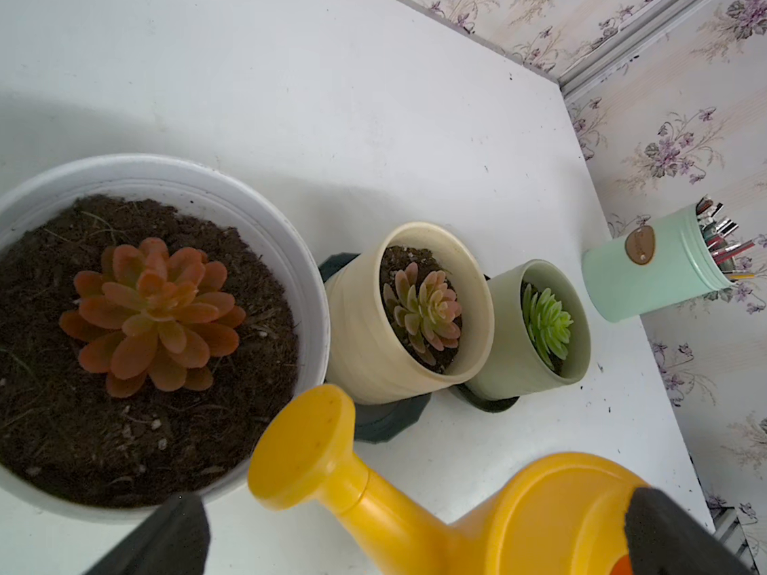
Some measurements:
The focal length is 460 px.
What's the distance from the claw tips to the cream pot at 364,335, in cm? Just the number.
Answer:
18.2
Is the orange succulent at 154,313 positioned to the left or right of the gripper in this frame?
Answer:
left
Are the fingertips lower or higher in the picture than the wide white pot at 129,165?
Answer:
Lower.
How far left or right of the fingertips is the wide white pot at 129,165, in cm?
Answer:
left: 11.9
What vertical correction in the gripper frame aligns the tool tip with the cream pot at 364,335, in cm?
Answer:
down: 7.6
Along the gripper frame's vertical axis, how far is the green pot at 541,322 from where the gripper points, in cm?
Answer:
down: 13.2
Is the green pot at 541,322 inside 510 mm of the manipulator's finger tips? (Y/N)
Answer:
Y.
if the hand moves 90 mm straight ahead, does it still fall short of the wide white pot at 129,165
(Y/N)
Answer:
Y.
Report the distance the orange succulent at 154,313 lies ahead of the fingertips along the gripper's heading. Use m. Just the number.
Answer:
0.083
